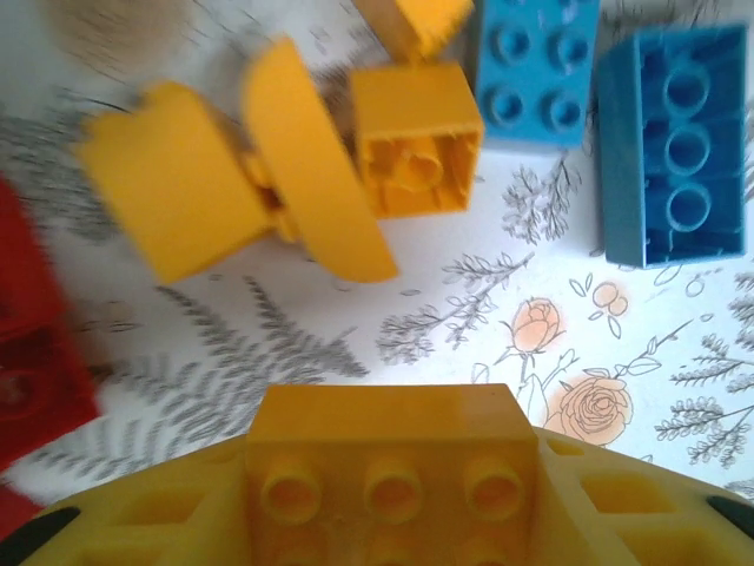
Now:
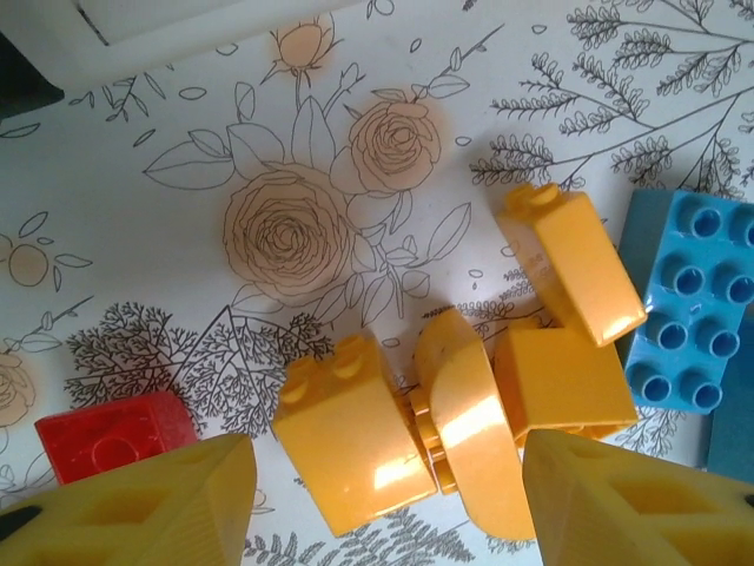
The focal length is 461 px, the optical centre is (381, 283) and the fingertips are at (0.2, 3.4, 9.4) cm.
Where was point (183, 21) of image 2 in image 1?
out of view
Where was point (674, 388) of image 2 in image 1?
[530, 108]
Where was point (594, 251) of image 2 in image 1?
out of view
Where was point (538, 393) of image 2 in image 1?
[376, 111]
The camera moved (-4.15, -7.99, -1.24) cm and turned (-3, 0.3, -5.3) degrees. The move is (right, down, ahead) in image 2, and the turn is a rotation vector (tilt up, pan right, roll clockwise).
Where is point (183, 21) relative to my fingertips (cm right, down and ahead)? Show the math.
Same point in image 1: out of view, so can't triangulate
Estimated depth ≈ 9.6 cm
Right of the camera = (x - centre x) × depth / focal length = (183 - 381) × 9.6 / 461 = -4.1 cm
Down from the camera = (y - centre y) × depth / focal length = (21 - 283) × 9.6 / 461 = -5.5 cm
Offset = (right, down, depth) - fingertips = (-4.1, -5.5, 9.6) - (0.2, 3.4, 9.4) = (-4.3, -8.9, 0.2) cm
Would the fingertips close on that exact spot? no
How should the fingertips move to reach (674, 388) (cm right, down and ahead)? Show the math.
Same point in image 1: (530, 108)
Lens distortion: small
Corrected for the turn = (530, 108) rotated by (3, -0.3, 5.3) degrees = (547, 95)
Parallax in y = 95 - 388 = -293 px
Pixels from centre = 95 - 283 = -188 px
Depth = (focal length × move down - pixels from centre × move ahead) / parallax = (461 × (-7.99) - (-188) × (-1.24)) / (-293) = (-3683.39 - 233.12) / (-293) = -3916.51 / (-293) = 13.4 cm
Right of the camera ≈ 8.7 cm
Down from the camera ≈ 3.1 cm
Offset = (right, down, depth) - fingertips = (8.7, 3.1, 13.4) - (0.2, 3.4, 9.4) = (8.5, -0.3, 4.0) cm
Would the fingertips close on that exact spot? no
